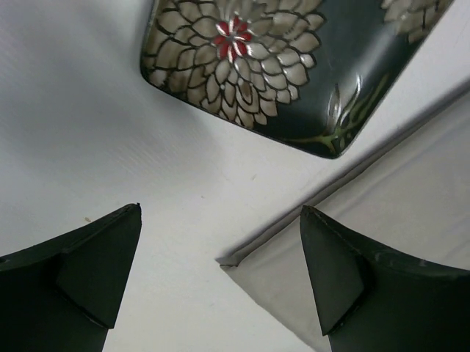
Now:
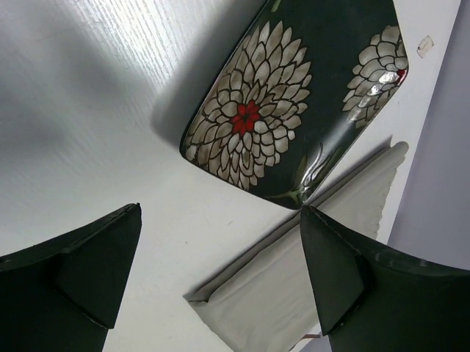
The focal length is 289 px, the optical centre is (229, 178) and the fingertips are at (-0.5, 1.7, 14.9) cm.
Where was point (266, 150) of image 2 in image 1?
[274, 82]
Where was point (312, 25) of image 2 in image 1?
out of view
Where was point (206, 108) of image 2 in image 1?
[163, 21]
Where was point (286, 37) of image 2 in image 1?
out of view
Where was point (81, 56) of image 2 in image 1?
out of view
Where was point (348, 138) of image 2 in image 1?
[398, 58]
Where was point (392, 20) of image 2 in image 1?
out of view
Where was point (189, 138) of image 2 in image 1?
[150, 59]
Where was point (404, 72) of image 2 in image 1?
out of view
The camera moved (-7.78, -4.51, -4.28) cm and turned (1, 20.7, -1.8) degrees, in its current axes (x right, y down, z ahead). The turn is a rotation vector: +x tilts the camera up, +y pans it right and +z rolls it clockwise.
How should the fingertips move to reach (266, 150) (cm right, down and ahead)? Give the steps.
Match in image 1: (274, 82)
Lens distortion: small
Corrected for the turn = (274, 82) rotated by (-1, -20.7, 1.8) degrees = (171, 87)
Parallax in x = 171 - 266 = -95 px
Pixels from centre = 171 - 229 = -58 px
Depth = (focal length * move right - pixels from centre * move ahead) / parallax = (289 * (-7.78) - (-58) * (-4.28)) / (-95) = (-2248.42 - 248.24) / (-95) = -2496.66 / (-95) = 26.3 cm
Right of the camera = (x - centre x) * depth / focal length = (266 - 229) * 26.3 / 289 = 3.4 cm
Down from the camera = (y - centre y) * depth / focal length = (150 - 178) * 26.3 / 289 = -2.5 cm
Offset = (right, down, depth) - fingertips = (3.4, -2.5, 26.3) - (-0.5, 1.7, 14.9) = (3.9, -4.2, 11.4) cm
Between the fingers? no
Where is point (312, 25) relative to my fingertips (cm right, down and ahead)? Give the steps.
Match in image 1: out of view, so can't triangulate
Estimated depth ≈ 21.3 cm
Right of the camera ≈ 6.2 cm
Down from the camera ≈ -11.5 cm
Offset = (right, down, depth) - fingertips = (6.2, -11.5, 21.3) - (-0.5, 1.7, 14.9) = (6.7, -13.2, 6.4) cm
Between the fingers? no
